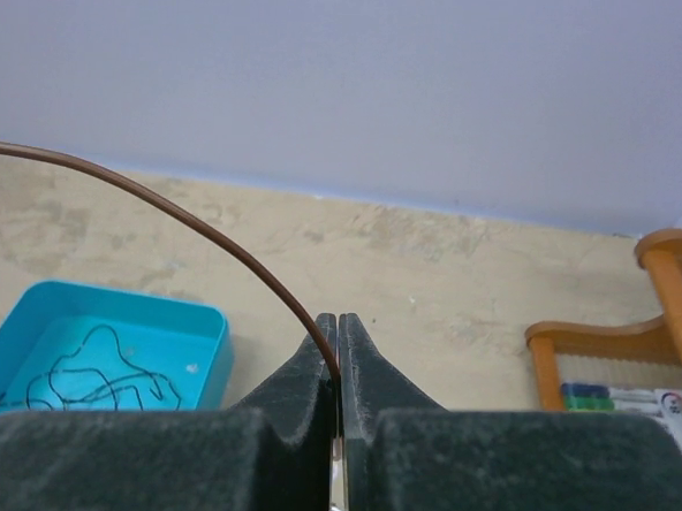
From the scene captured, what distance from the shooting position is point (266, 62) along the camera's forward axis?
0.523m

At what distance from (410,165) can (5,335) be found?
1.455 feet

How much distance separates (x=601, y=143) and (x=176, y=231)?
0.484 meters

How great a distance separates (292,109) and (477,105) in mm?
200

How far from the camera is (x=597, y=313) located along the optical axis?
1.777 ft

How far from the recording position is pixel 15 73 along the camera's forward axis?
563mm

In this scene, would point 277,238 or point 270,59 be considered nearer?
point 270,59

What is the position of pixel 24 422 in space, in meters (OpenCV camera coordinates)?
(-0.022, 0.011, 0.033)

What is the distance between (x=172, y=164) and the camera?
0.634 meters

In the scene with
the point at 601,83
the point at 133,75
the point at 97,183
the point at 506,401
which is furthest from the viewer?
the point at 97,183

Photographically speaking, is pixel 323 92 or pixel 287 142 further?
pixel 287 142

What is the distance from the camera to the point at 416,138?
570 mm

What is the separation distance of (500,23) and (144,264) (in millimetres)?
430

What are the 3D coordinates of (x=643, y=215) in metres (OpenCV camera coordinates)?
(0.375, -0.049, 0.617)

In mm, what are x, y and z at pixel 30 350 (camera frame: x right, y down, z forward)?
(-284, 87, 452)

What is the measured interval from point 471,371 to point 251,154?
0.356 m

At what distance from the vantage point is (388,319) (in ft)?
1.691

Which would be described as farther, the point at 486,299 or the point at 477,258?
the point at 477,258

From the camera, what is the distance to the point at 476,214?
632 millimetres

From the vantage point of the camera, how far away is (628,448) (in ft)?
0.105

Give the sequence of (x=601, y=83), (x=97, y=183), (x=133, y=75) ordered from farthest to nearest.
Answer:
(x=97, y=183), (x=133, y=75), (x=601, y=83)

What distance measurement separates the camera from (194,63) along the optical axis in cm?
53.2

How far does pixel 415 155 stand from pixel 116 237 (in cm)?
35.2
